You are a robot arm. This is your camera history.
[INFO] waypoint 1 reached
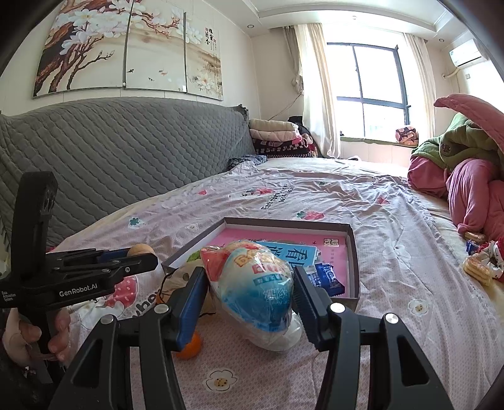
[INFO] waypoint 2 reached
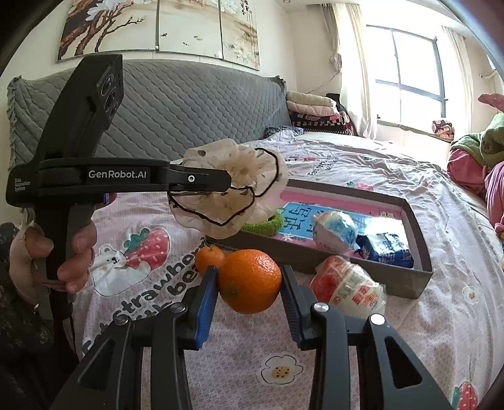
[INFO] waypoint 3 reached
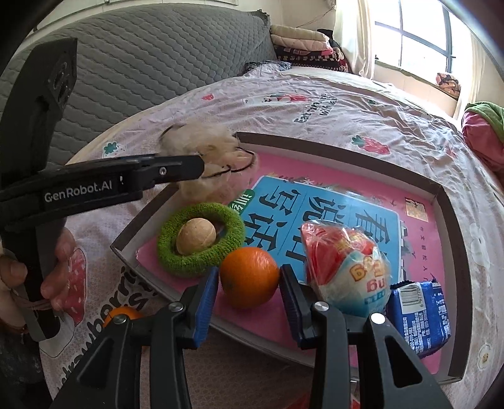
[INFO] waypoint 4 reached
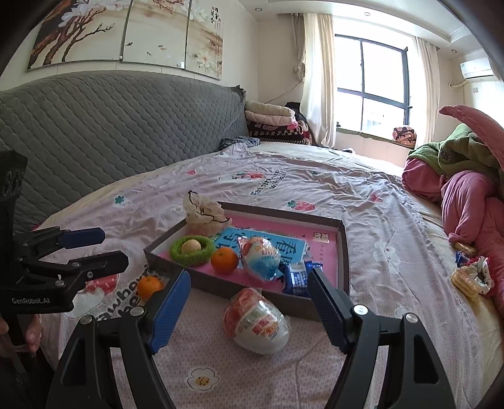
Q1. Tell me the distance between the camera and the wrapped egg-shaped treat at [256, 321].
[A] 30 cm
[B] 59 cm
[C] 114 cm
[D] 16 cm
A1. [D]

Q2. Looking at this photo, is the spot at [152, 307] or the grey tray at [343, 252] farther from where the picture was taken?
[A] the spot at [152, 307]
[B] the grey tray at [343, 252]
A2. [B]

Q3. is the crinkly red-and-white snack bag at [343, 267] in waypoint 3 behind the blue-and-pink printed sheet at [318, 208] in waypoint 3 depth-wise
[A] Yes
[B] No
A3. [B]

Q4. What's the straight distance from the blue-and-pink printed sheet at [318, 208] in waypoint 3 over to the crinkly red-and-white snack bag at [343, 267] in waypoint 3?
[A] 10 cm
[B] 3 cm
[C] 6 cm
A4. [A]

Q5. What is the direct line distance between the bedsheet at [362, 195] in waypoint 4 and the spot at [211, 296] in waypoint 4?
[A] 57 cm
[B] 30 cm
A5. [A]

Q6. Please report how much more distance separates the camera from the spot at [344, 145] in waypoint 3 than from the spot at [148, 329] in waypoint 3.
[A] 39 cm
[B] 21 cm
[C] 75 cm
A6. [B]

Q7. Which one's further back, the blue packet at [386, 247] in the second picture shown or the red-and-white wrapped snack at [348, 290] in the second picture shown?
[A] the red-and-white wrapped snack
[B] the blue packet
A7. [B]

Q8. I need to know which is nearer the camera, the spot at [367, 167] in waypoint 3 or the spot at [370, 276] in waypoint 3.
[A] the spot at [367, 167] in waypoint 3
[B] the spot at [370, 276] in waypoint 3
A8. [B]

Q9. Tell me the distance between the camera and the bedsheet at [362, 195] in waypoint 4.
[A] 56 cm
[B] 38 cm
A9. [A]

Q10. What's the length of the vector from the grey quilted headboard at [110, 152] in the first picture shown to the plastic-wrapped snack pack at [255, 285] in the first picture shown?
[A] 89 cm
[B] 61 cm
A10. [A]

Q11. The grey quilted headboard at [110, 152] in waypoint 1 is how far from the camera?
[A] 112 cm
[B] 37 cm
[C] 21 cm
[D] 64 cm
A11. [D]

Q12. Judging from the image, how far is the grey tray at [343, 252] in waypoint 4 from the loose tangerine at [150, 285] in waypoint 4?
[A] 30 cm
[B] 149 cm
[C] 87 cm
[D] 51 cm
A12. [A]

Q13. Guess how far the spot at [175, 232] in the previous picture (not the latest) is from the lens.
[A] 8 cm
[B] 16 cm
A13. [B]

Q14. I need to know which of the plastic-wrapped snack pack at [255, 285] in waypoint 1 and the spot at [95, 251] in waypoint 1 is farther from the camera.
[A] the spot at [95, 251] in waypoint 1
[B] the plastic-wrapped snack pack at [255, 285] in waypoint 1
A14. [A]

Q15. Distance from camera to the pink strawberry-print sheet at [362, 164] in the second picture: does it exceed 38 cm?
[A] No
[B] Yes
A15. [B]

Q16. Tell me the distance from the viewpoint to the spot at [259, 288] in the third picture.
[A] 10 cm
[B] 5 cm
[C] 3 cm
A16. [A]

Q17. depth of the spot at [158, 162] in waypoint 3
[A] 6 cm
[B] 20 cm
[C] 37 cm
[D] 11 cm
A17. [D]

